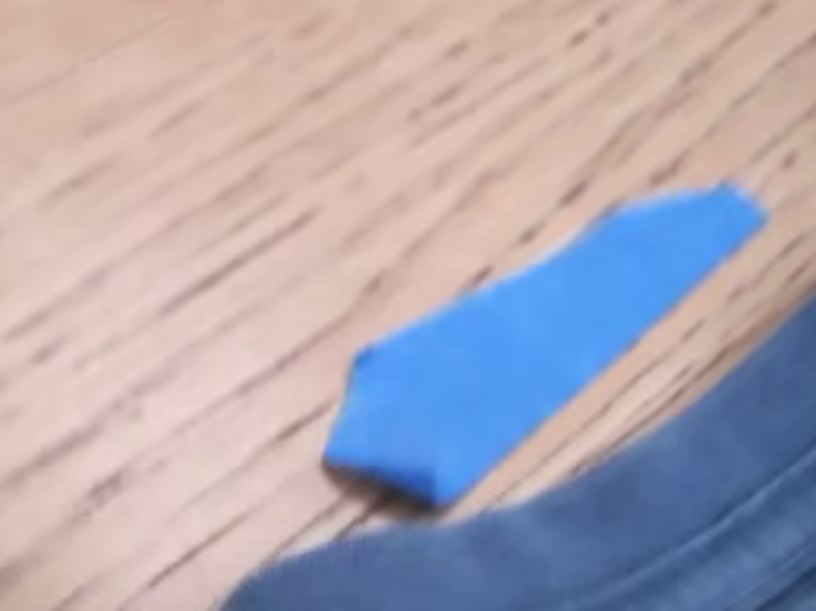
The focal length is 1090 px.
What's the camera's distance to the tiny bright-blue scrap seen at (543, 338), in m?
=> 0.133 metres
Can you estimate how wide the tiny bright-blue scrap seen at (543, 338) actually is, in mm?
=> 17 millimetres
